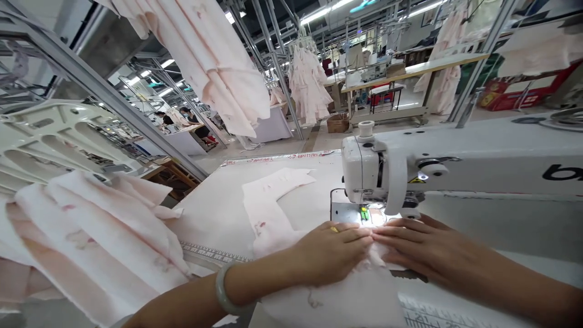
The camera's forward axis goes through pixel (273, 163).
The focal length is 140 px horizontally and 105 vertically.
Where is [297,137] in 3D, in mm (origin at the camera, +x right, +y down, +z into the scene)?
(433, -617, 2575)

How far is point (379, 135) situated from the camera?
0.177m

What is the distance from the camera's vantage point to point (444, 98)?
1.883 meters

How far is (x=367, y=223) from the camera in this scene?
271 millimetres

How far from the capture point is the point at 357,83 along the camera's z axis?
161.7cm

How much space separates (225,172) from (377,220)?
1.894 feet

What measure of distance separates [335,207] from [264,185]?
0.715 ft

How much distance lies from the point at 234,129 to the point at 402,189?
24.75 inches

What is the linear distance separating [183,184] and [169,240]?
5.860 feet

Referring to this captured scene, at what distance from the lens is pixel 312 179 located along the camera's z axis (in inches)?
16.82

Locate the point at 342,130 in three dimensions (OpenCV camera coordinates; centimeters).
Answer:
(110.6, -70.8, 229.3)

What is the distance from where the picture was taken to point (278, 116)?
2.257 m

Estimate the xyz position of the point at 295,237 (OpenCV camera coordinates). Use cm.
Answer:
(4.1, 19.2, 27.6)

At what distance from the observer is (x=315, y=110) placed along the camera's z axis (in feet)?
6.848

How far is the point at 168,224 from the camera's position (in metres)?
0.458

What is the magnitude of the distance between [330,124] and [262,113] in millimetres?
1954

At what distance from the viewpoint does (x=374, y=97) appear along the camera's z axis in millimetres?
2561
